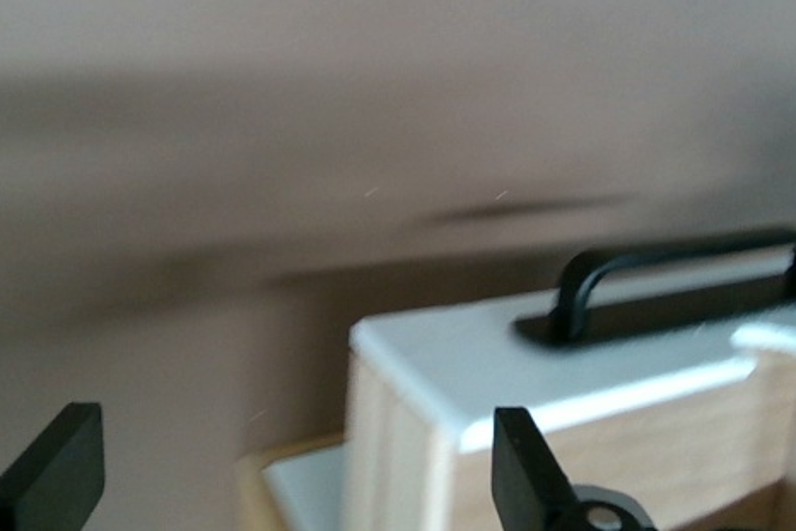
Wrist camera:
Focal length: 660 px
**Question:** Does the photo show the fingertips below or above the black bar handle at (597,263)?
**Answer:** below

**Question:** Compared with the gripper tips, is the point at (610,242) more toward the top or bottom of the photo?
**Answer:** top

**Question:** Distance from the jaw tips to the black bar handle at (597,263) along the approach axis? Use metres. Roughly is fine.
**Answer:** approx. 0.11 metres

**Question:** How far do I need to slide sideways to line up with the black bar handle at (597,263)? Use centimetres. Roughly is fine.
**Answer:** 12 centimetres right

